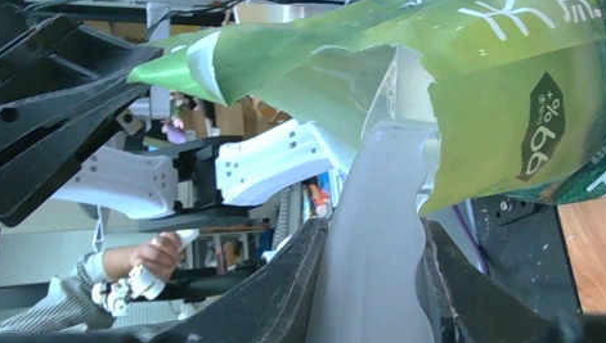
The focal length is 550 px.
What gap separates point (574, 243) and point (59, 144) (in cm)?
36.1

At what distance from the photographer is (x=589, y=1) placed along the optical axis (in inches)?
7.82

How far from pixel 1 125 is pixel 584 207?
38.1 centimetres

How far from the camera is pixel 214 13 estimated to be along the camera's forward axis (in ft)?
2.594

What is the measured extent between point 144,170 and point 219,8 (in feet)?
1.008

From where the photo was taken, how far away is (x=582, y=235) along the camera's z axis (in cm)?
40.2

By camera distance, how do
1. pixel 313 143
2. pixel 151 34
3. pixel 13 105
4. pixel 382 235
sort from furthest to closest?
pixel 151 34 → pixel 313 143 → pixel 13 105 → pixel 382 235

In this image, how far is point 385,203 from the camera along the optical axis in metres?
0.127

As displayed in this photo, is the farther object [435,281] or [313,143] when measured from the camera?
[313,143]

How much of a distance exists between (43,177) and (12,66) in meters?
0.062

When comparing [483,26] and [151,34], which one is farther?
[151,34]

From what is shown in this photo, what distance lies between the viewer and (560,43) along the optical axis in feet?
0.607

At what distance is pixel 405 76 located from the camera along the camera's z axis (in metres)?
0.168

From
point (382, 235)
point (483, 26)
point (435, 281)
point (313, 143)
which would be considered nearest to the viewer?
point (435, 281)

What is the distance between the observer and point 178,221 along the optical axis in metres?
0.613

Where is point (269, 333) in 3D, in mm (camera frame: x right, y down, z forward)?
(-4, 22, 78)

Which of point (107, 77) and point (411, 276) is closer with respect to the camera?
point (411, 276)

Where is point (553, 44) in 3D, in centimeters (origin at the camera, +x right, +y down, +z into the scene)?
(8.8, -4.5, 18.4)

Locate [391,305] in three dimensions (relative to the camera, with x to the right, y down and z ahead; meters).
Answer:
(0.017, 0.025, 0.102)

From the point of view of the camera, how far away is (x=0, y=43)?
780 millimetres

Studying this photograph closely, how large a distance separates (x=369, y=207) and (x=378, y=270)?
2.0cm

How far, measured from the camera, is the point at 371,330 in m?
0.098
